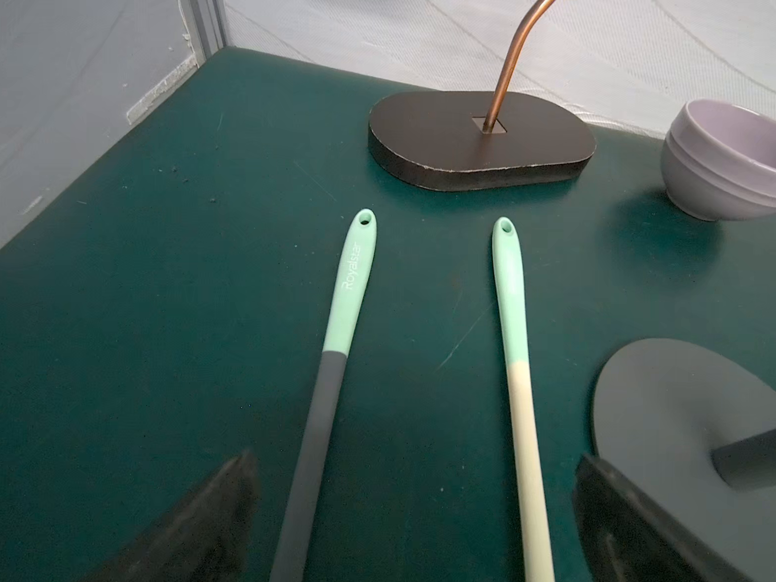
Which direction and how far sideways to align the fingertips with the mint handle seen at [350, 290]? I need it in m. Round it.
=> left: 0.04
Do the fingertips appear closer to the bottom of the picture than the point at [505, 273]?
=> yes
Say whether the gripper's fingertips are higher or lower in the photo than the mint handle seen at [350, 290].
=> lower
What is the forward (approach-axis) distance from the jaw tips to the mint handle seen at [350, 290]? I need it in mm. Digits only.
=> 105
